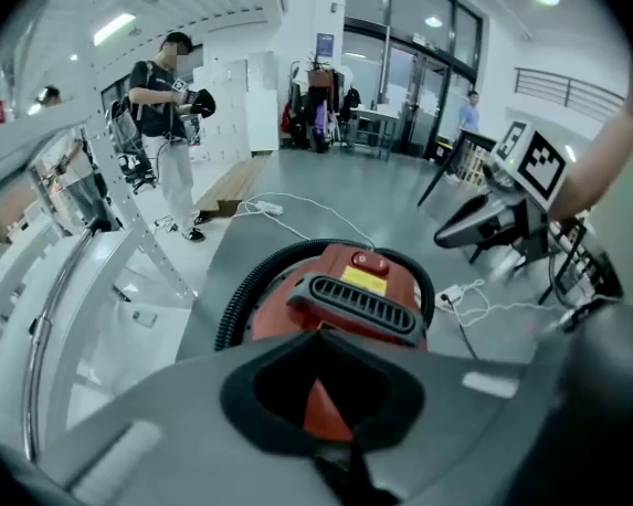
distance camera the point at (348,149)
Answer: 302.4 cm
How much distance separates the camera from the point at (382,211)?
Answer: 122.6 cm
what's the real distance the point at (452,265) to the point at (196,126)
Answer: 515.6 cm
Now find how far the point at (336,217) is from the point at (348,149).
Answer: 272.7 cm
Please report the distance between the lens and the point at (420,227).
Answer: 112.7 cm
